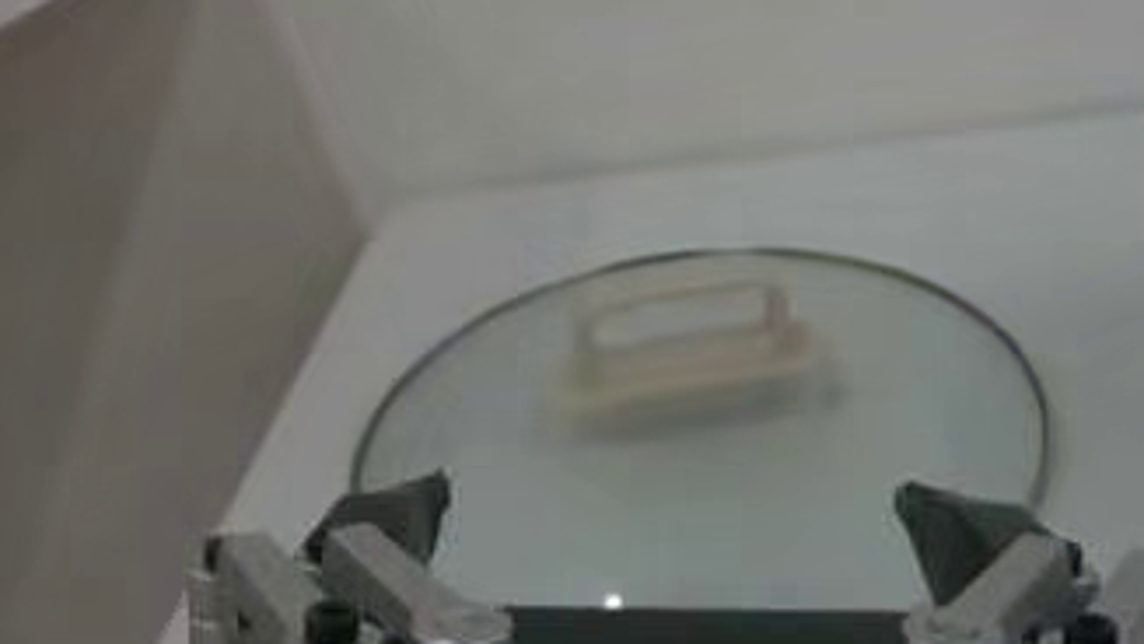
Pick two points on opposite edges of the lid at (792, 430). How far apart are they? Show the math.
Real span ≈ 28.1 cm
Edge pixels: (369, 430), (1047, 430)
Span in the image = 1047 − 369 = 678 px
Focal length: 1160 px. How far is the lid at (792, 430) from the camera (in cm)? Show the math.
Distance = focal length × real span ÷ span in the image = 1160 × 28.1 ÷ 678 = 48.1 cm
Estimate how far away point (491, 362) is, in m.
0.532
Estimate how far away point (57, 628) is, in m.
0.909
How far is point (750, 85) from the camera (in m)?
0.701
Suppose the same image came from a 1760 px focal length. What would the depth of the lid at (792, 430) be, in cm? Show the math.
Distance = focal length × real span ÷ span in the image = 1760 × 28.1 ÷ 678 = 72.9 cm
